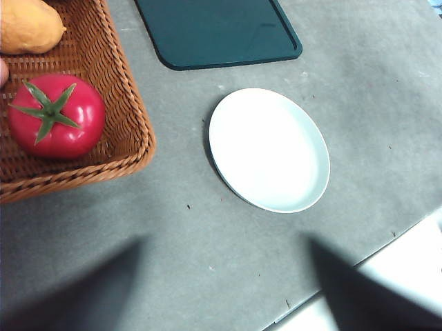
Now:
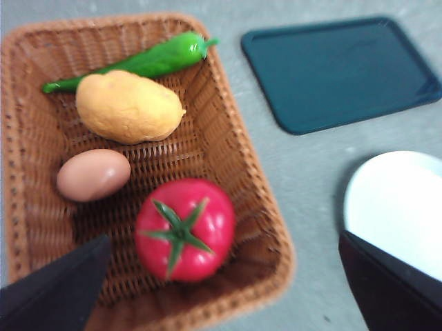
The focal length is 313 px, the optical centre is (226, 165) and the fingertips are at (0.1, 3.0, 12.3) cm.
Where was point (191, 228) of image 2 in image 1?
[61, 109]
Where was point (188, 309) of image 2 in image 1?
[56, 174]
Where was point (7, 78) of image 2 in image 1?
out of view
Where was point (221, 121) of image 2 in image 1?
[100, 39]
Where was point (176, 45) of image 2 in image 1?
out of view
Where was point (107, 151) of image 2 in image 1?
out of view
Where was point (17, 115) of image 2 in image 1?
out of view
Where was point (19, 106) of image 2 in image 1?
out of view
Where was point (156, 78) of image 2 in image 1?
out of view
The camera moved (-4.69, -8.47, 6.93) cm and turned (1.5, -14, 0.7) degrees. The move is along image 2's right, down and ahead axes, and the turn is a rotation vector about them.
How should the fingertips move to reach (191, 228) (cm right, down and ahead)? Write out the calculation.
Same point in image 1: (61, 109)
Lens distortion: small
With the camera's turn undone = (61, 109) rotated by (-1.5, 14, -0.7) degrees = (149, 123)
Shift in y = 123 - 228 = -105 px
Pixels from centre = 123 - 165 = -42 px
Depth = (focal length * move down - pixels from centre * move ahead) / shift = (313 * (-8.47) - (-42) * 6.93) / (-105) = (-2651.11 - (-291.06)) / (-105) = -2360.05 / (-105) = 22.5 cm
Right of the camera = (x - centre x) * depth / focal length = (191 - 226) * 22.5 / 313 = -2.5 cm
Down from the camera = (y - centre y) * depth / focal length = (228 - 165) * 22.5 / 313 = 4.5 cm
From the fingertips = (right, down, depth) - fingertips = (-2.5, 4.5, 22.5) - (0.1, 3.0, 12.3) = (-2.6, 1.5, 10.2) cm
Between the fingers? no
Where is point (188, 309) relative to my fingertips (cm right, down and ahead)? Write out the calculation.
Same point in image 1: (56, 174)
Lens distortion: small
With the camera's turn undone = (56, 174) rotated by (-1.5, 14, -0.7) degrees = (145, 182)
Shift in y = 182 - 309 = -127 px
Pixels from centre = 182 - 165 = 17 px
Depth = (focal length * move down - pixels from centre * move ahead) / shift = (313 * (-8.47) - 17 * 6.93) / (-127) = (-2651.11 - 117.81) / (-127) = -2768.92 / (-127) = 21.8 cm
Right of the camera = (x - centre x) * depth / focal length = (188 - 226) * 21.8 / 313 = -2.6 cm
Down from the camera = (y - centre y) * depth / focal length = (309 - 165) * 21.8 / 313 = 10.0 cm
From the fingertips = (right, down, depth) - fingertips = (-2.6, 10.0, 21.8) - (0.1, 3.0, 12.3) = (-2.7, 7.0, 9.5) cm
Between the fingers? no
